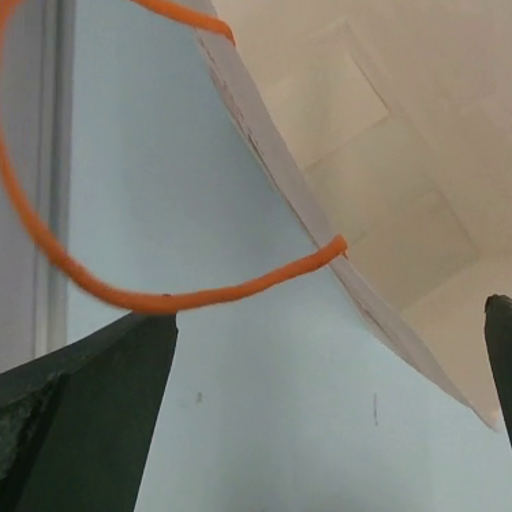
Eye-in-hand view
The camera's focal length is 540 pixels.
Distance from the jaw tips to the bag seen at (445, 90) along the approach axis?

Around 19.8cm.

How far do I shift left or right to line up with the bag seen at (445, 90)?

7.2cm right.

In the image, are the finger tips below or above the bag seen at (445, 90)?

Below.

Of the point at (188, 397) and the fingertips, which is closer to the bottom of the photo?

The point at (188, 397).

